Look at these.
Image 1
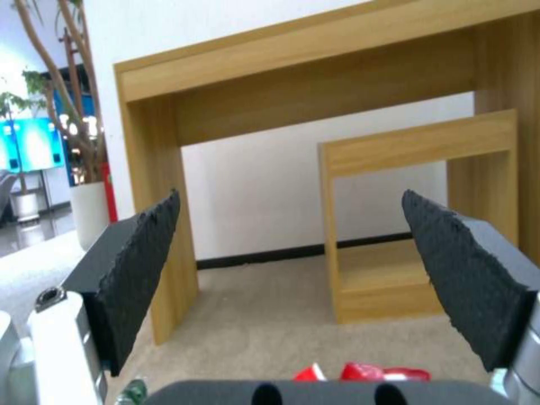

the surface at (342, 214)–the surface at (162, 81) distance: 100.6 cm.
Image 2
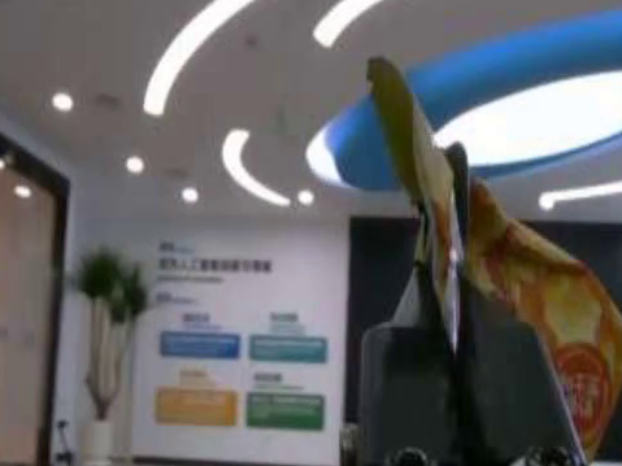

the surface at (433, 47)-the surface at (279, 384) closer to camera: The surface at (433, 47).
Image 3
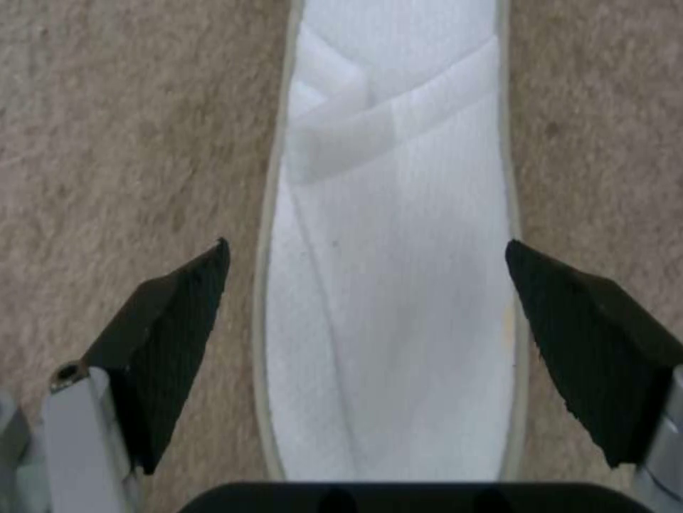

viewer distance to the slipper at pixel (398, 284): 14.2 cm.
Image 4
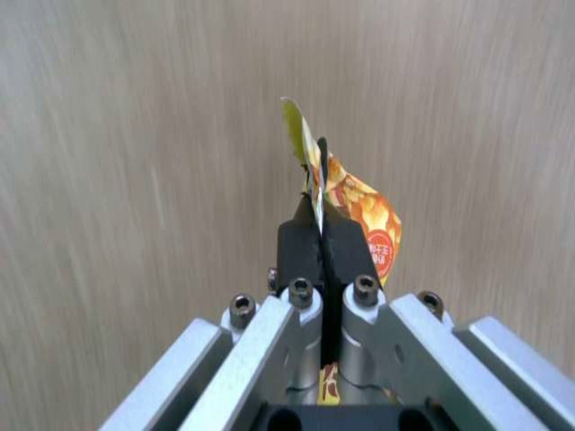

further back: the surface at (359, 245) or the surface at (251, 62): The surface at (251, 62).
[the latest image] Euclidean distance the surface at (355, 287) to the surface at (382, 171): 13.4 cm.
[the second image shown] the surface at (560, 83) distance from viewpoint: 482.8 cm.
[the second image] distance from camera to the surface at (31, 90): 584.7 cm.
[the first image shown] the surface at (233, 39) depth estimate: 83.4 cm.
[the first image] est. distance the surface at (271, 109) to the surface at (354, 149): 44.0 cm.
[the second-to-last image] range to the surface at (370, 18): 14.7 cm.
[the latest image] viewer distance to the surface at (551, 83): 24.2 cm.
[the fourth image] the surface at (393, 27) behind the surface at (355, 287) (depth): 12.9 cm.
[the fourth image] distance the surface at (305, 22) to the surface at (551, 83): 21.4 cm.
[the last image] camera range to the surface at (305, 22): 20.8 cm.
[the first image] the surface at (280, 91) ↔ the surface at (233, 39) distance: 34.4 cm.
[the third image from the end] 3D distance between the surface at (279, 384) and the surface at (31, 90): 311.1 cm.
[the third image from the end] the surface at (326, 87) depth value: 531.0 cm.
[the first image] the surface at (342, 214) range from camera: 146.9 cm.
